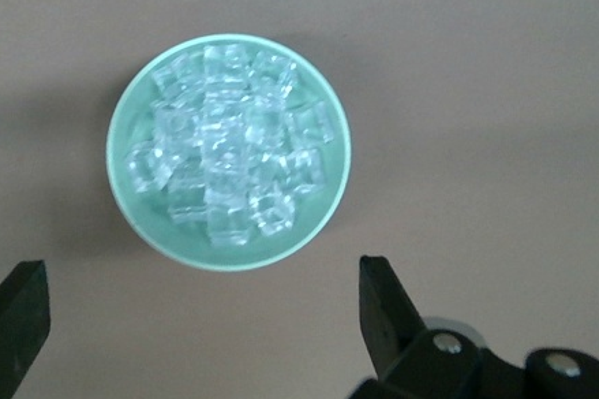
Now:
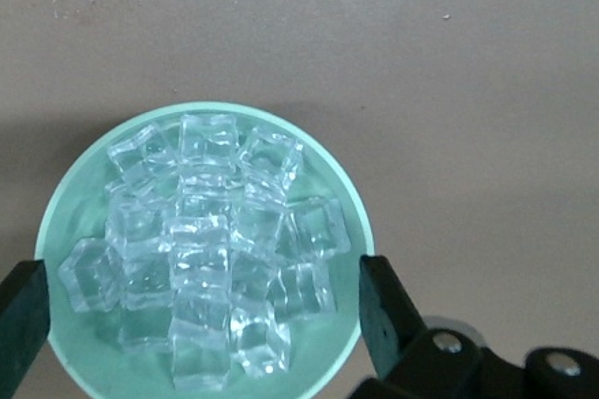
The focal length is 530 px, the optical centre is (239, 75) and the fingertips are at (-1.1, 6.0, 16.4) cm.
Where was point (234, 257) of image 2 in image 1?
[248, 149]
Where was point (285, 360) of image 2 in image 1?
[290, 221]
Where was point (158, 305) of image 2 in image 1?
[195, 186]
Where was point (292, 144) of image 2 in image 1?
[287, 63]
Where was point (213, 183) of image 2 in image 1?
[231, 96]
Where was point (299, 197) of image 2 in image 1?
[296, 105]
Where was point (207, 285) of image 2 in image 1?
[230, 166]
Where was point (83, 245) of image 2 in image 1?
[138, 146]
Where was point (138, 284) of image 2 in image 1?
[180, 171]
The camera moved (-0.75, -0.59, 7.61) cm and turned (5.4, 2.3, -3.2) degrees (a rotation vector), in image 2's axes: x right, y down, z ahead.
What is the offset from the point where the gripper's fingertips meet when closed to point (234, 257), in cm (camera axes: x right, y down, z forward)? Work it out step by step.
Match in image 1: (248, 149)
Lens distortion: small
With the camera's turn undone = (248, 149) rotated by (-5.4, -2.3, 3.2) degrees = (221, 201)
Shift in y = 201 - 257 = -56 px
Pixels from centre = 201 - 75 = 126 px
Depth = (focal length × move down - pixels from centre × move ahead) / shift = (530 × (-0.59) - 126 × 7.61) / (-56) = (-312.7 - 958.86) / (-56) = -1271.56 / (-56) = 22.7 cm
Right of the camera = (x - centre x) × depth / focal length = (234 - 239) × 22.7 / 530 = -0.2 cm
Down from the camera = (y - centre y) × depth / focal length = (257 - 75) × 22.7 / 530 = 7.8 cm
From the fingertips = (right, down, depth) - fingertips = (-0.2, 7.8, 22.7) - (-1.1, 6.0, 16.4) = (0.9, 1.8, 6.3) cm
Between the fingers? no
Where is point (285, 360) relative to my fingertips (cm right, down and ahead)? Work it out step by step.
Match in image 1: (290, 221)
Lens distortion: small
With the camera's turn undone = (290, 221) rotated by (-5.4, -2.3, 3.2) degrees = (260, 278)
Shift in y = 278 - 360 = -82 px
Pixels from centre = 278 - 75 = 203 px
Depth = (focal length × move down - pixels from centre × move ahead) / shift = (530 × (-0.59) - 203 × 7.61) / (-82) = (-312.7 - 1544.83) / (-82) = -1857.53 / (-82) = 22.7 cm
Right of the camera = (x - centre x) × depth / focal length = (285 - 239) × 22.7 / 530 = 2.0 cm
Down from the camera = (y - centre y) × depth / focal length = (360 - 75) × 22.7 / 530 = 12.2 cm
From the fingertips = (right, down, depth) - fingertips = (2.0, 12.2, 22.7) - (-1.1, 6.0, 16.4) = (3.1, 6.2, 6.3) cm
Between the fingers? no
